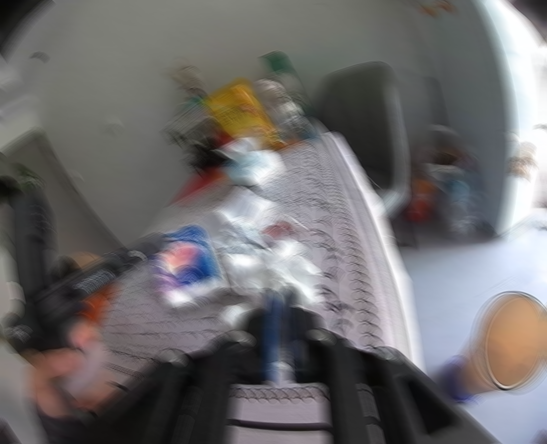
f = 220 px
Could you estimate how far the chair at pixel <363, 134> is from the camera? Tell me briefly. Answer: Roughly 845 mm from the viewpoint.
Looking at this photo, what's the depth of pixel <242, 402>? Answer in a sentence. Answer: Pixel <242, 402> sits about 149 mm away.
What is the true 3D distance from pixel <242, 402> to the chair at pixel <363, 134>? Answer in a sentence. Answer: They're about 976 mm apart.
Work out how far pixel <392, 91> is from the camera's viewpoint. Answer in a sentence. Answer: It's 570 mm away.
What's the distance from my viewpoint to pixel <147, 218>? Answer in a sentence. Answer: The camera is 1421 mm from pixel <147, 218>.
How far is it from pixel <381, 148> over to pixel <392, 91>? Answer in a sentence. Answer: It's about 238 mm.
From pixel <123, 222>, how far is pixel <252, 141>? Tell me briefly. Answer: Roughly 1512 mm.
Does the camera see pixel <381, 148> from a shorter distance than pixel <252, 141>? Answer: no
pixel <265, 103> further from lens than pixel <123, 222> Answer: no
